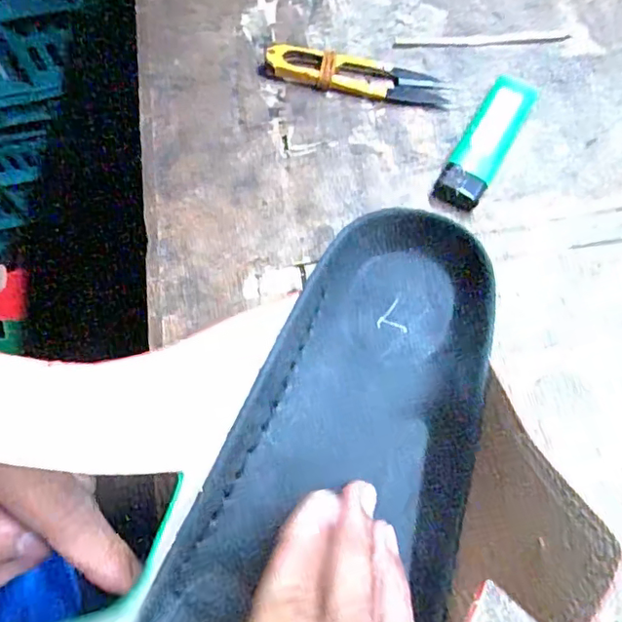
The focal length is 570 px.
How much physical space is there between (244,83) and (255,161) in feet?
0.168

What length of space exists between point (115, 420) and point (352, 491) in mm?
86

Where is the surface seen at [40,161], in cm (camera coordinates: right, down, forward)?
(-31.9, -17.6, 67.5)

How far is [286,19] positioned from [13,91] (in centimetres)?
38.6

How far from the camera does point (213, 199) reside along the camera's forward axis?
0.956 ft

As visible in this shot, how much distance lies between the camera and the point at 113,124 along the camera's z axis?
25.44 inches

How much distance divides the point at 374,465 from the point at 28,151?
606 mm

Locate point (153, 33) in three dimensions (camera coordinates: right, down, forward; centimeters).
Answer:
(-9.2, -16.2, 33.5)

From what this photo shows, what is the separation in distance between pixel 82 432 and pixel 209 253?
0.411ft

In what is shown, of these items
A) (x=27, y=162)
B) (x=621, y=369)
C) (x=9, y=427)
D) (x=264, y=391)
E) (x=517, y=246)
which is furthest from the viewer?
(x=27, y=162)

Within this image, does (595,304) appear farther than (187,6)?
No

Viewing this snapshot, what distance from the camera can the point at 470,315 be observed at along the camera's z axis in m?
0.235

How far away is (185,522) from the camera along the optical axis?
0.682ft

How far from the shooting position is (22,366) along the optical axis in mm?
163

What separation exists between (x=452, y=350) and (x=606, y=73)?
19.2 centimetres

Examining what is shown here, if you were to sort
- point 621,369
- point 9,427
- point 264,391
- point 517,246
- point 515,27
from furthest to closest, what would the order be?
point 515,27 > point 517,246 > point 621,369 > point 264,391 > point 9,427

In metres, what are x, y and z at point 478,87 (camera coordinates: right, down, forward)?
(0.090, -0.120, 0.308)

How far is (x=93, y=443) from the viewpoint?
0.561 feet

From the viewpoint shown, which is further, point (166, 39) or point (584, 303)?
point (166, 39)

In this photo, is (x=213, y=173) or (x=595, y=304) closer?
(x=595, y=304)

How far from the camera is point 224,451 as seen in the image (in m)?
0.210

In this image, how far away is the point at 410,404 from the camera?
0.233 meters

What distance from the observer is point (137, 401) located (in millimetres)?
179
